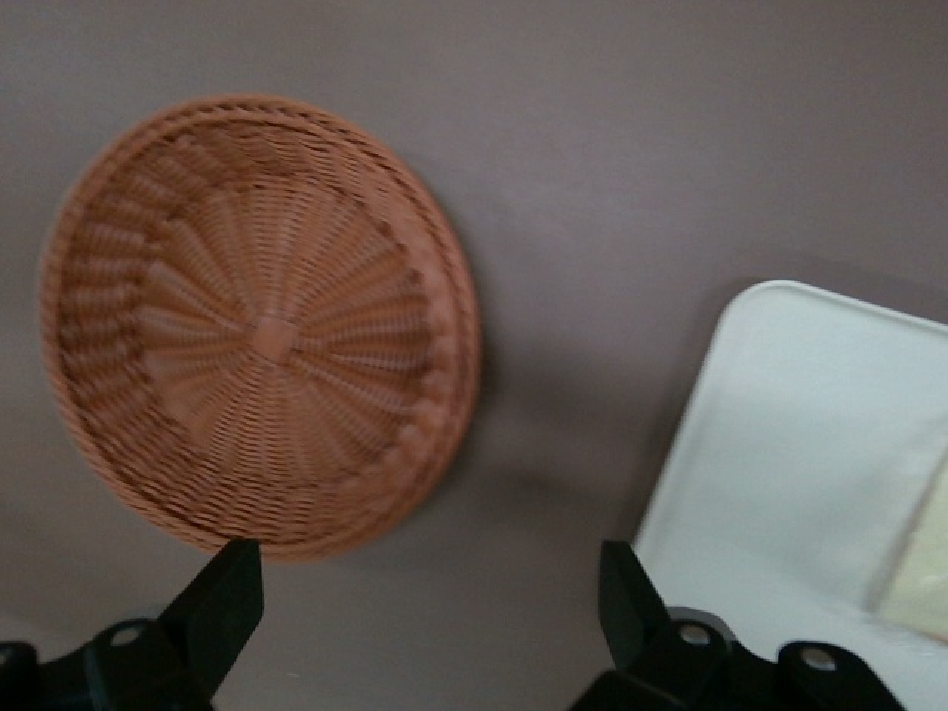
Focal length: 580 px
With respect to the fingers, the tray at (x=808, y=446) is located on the right.
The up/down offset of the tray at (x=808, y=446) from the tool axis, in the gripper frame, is 3.3 centimeters down.
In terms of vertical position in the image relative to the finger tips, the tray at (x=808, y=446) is further up.
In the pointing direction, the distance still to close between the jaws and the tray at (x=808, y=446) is 19.4 centimeters.
